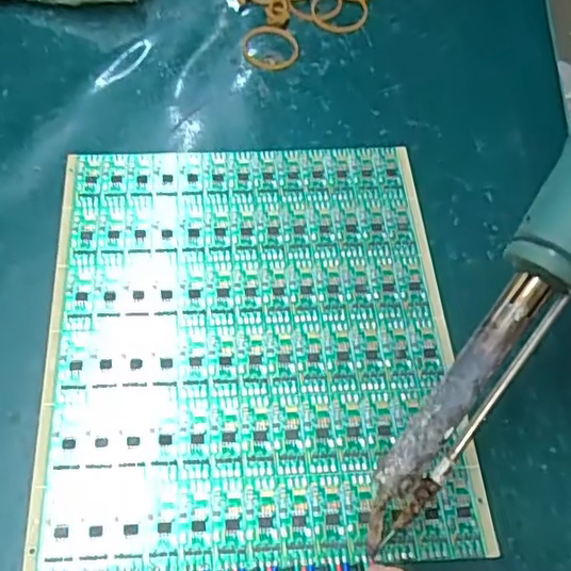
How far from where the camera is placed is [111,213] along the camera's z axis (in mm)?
301

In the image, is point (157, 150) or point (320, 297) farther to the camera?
point (157, 150)

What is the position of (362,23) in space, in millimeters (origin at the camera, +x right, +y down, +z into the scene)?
(44, -150, 385)

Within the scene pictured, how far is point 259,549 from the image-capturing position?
0.734 feet

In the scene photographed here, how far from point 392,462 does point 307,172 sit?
159 mm

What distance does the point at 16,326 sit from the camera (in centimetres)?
26.5

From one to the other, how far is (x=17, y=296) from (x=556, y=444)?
0.23 m

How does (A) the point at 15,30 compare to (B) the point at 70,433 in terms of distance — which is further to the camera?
(A) the point at 15,30

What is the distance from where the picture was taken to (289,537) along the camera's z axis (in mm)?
227

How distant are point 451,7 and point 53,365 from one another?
307 mm

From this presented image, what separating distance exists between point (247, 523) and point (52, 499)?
0.07 m

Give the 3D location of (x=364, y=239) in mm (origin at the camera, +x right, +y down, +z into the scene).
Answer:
(36, -21, 301)

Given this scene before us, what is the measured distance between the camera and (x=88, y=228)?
0.29 meters

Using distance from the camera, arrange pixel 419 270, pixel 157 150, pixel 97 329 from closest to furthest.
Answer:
pixel 97 329 → pixel 419 270 → pixel 157 150

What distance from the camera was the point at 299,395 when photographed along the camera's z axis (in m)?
0.26

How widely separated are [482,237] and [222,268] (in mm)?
121

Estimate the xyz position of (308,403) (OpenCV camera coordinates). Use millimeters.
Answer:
(9, 47, 255)

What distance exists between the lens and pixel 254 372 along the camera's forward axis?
0.857 ft

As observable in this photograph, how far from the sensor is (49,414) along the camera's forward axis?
0.805 feet

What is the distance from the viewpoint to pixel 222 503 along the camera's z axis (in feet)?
0.76

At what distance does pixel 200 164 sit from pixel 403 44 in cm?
14.5

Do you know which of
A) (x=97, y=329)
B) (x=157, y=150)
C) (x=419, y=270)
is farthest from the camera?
(x=157, y=150)

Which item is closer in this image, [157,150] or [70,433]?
[70,433]
